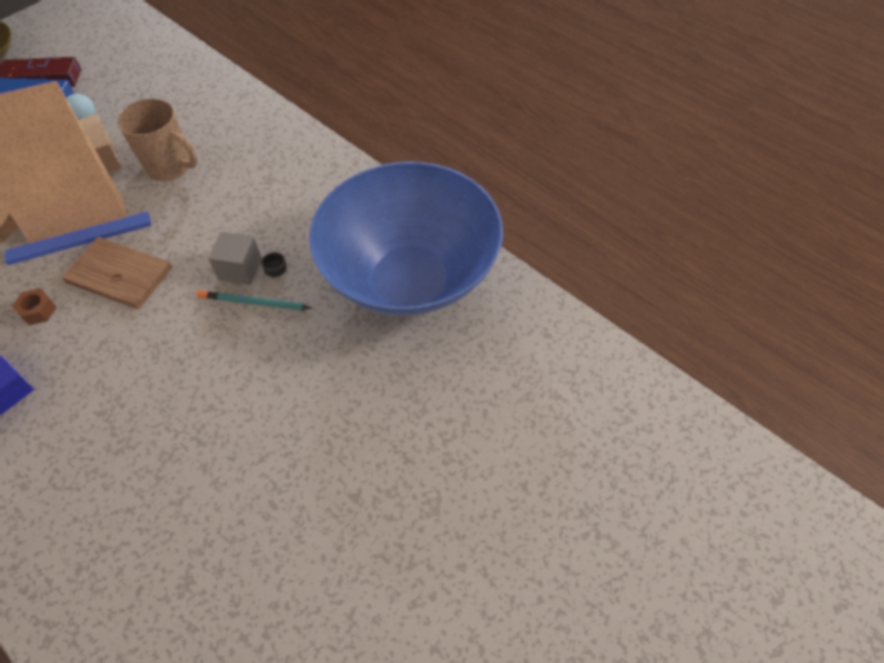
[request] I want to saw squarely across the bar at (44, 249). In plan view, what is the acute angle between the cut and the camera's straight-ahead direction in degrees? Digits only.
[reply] 21
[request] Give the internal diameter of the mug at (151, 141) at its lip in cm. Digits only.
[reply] 7.2
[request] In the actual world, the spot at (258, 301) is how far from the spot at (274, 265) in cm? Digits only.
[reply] 6.1
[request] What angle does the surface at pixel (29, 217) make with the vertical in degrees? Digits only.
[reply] 11
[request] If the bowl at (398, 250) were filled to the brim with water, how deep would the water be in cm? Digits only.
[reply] 8.7
